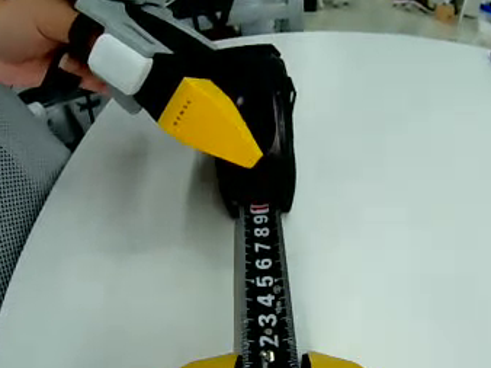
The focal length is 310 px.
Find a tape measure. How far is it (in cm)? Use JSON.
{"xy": [266, 325], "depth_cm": 11.6}
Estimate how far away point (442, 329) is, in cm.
12.8
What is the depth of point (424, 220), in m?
0.175
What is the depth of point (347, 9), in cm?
310.1
